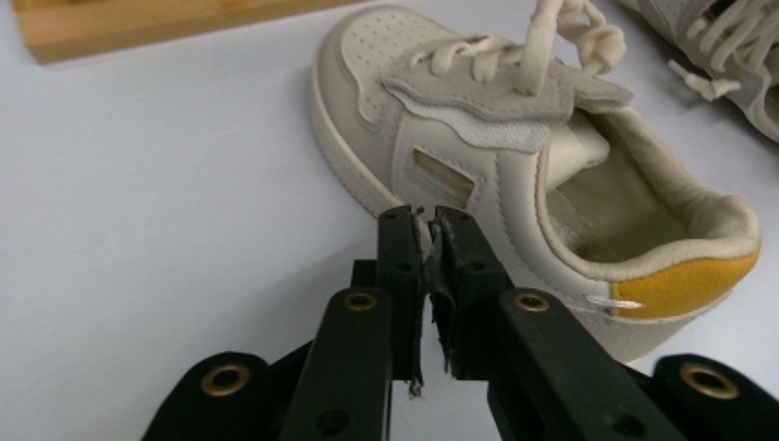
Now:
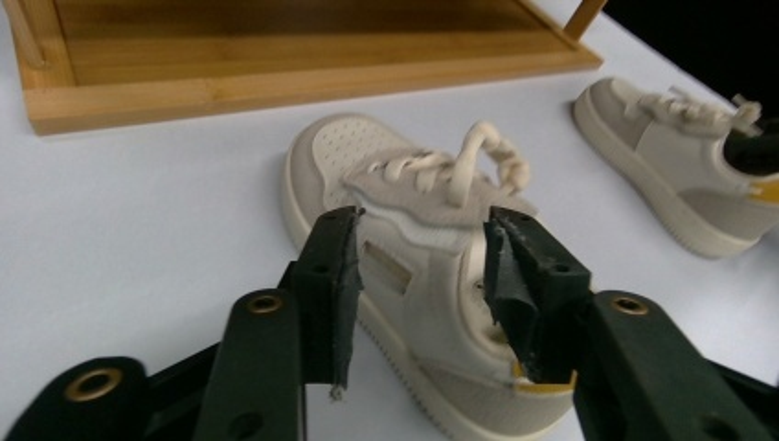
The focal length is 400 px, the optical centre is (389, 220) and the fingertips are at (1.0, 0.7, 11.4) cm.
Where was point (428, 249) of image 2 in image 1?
[494, 150]
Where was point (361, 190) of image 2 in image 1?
[403, 88]
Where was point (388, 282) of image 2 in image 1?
[444, 195]
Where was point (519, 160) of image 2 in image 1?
[607, 29]
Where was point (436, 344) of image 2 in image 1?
[512, 264]
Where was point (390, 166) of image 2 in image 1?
[437, 55]
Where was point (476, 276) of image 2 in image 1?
[559, 180]
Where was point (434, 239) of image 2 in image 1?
[501, 137]
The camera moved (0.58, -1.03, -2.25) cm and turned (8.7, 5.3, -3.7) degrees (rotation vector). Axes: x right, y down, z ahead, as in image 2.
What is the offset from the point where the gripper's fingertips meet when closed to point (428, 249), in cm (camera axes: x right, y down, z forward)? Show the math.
Match in image 1: (494, 150)
Lens distortion: small
Without the rotation = (494, 150) rotated by (-8.7, -5.3, 3.7) degrees = (456, 218)
Disparity in y = 218 - 249 = -31 px
Pixels from centre = 218 - 220 = -2 px
Depth = (focal length * move down - pixels from centre * move ahead) / disparity = (400 * (-1.03) - (-2) * (-2.25)) / (-31) = (-412 - 4.5) / (-31) = -416.5 / (-31) = 13.4 cm
Right of the camera = (x - centre x) * depth / focal length = (428 - 389) * 13.4 / 400 = 1.3 cm
Down from the camera = (y - centre y) * depth / focal length = (249 - 220) * 13.4 / 400 = 1.0 cm
Offset = (right, down, depth) - fingertips = (1.3, 1.0, 13.4) - (1.0, 0.7, 11.4) = (0.3, 0.3, 2.0) cm
Would closing now pinch that exact spot? no
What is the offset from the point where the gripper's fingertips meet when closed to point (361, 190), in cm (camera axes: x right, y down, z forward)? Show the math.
Match in image 1: (403, 88)
Lens distortion: small
Without the rotation = (403, 88) rotated by (-8.7, -5.3, 3.7) degrees = (372, 153)
Disparity in y = 153 - 190 = -37 px
Pixels from centre = 153 - 220 = -67 px
Depth = (focal length * move down - pixels from centre * move ahead) / disparity = (400 * (-1.03) - (-67) * (-2.25)) / (-37) = (-412 - 150.75) / (-37) = -562.75 / (-37) = 15.2 cm
Right of the camera = (x - centre x) * depth / focal length = (361 - 389) * 15.2 / 400 = -1.1 cm
Down from the camera = (y - centre y) * depth / focal length = (190 - 220) * 15.2 / 400 = -1.1 cm
Offset = (right, down, depth) - fingertips = (-1.1, -1.1, 15.2) - (1.0, 0.7, 11.4) = (-2.1, -1.8, 3.8) cm
Would closing now pinch that exact spot? no
